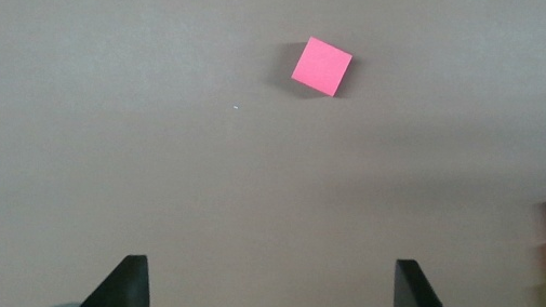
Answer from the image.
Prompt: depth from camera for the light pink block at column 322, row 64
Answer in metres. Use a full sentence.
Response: In this image, the depth of the light pink block at column 322, row 64 is roughly 0.547m.

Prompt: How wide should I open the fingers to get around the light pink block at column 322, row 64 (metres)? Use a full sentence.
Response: The real-world width of the light pink block at column 322, row 64 is close to 0.061m.

